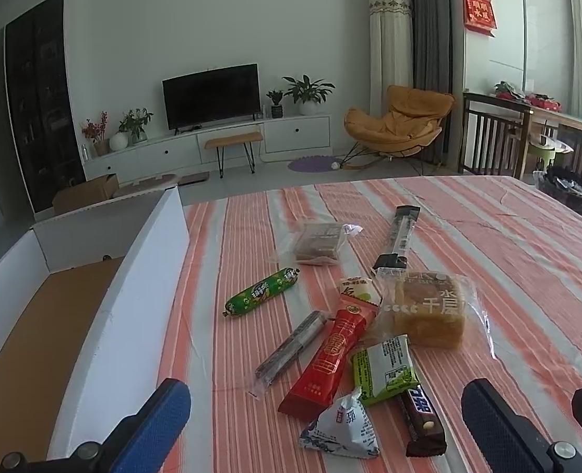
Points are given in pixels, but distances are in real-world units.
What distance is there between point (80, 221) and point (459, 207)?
68.6cm

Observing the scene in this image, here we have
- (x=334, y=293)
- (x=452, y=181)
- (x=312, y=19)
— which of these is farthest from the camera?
(x=312, y=19)

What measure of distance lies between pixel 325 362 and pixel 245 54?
2.98 m

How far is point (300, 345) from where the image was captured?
0.28 m

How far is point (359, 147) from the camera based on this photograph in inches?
93.03

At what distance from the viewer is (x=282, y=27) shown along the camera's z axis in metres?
2.51

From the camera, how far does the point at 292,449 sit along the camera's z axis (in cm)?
20.0

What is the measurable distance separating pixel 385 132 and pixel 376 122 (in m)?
0.11

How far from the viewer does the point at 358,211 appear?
0.56m

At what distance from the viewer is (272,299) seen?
1.191 feet

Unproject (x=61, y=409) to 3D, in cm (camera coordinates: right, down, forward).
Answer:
(-13.8, 9.1, 13.1)

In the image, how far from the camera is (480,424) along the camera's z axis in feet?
0.25

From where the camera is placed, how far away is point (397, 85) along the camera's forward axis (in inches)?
98.99

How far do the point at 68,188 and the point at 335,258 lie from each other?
3046 mm

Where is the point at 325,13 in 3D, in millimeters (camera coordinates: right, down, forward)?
(255, -2121, 2481)

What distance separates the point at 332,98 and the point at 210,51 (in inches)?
48.35

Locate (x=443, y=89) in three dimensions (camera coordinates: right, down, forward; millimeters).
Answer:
(1212, -1277, 2259)

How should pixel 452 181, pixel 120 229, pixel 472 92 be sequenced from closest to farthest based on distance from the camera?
pixel 120 229
pixel 452 181
pixel 472 92

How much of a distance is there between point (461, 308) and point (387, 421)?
0.390ft

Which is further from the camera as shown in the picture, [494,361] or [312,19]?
[312,19]

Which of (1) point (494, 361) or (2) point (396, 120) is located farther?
(2) point (396, 120)

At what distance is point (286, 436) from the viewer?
21.0cm

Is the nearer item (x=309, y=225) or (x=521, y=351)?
(x=521, y=351)
